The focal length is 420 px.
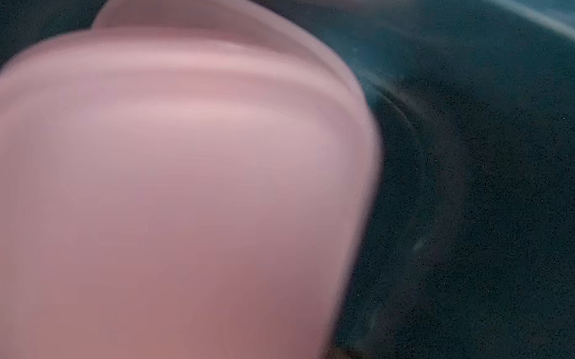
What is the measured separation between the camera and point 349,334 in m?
0.143

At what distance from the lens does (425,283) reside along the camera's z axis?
13.9 centimetres

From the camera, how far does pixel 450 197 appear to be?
13.2 centimetres

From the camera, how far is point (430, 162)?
12.8cm

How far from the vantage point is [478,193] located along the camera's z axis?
130mm
